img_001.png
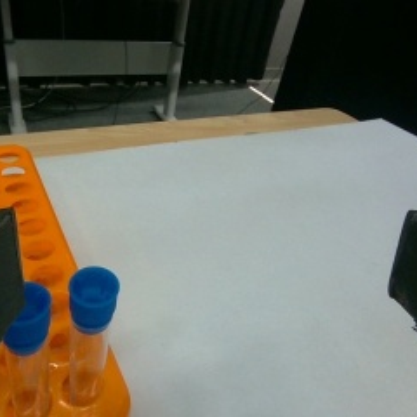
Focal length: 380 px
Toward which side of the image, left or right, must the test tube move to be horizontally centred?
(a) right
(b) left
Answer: a
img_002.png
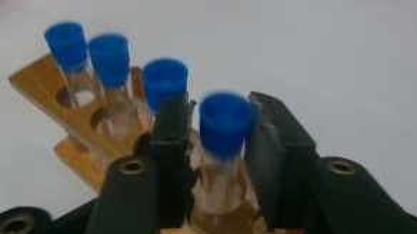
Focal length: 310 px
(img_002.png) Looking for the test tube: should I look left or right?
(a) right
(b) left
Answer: b
